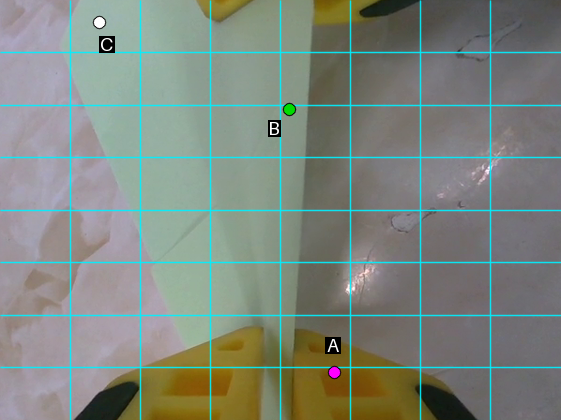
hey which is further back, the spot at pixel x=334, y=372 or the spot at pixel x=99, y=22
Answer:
I'd go with the spot at pixel x=99, y=22.
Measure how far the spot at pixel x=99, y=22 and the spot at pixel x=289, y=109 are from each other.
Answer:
89 millimetres
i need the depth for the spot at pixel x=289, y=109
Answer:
I'd say 118 millimetres.
